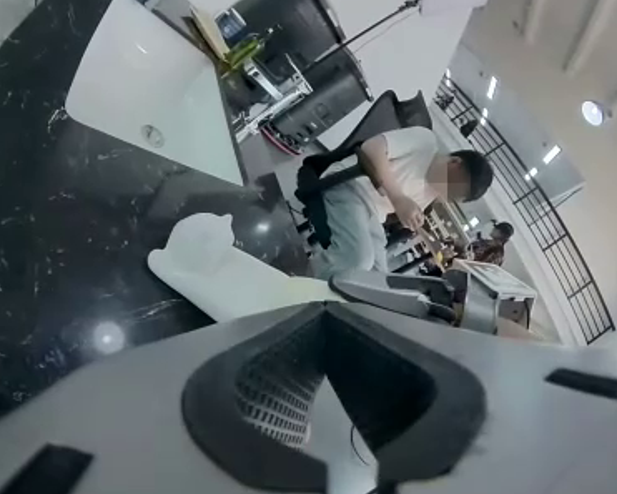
- distance the point at (212, 283) and the dish at (200, 240)
Tell me briefly.
- Looks like 4.3 cm.
- Which is further into the scene, the dish at (200, 240) or the point at (391, 98)? Answer in a sentence.
- The point at (391, 98) is the farther one.
- Range to the point at (544, 125)? Tell me briefly.
- About 394.6 cm.
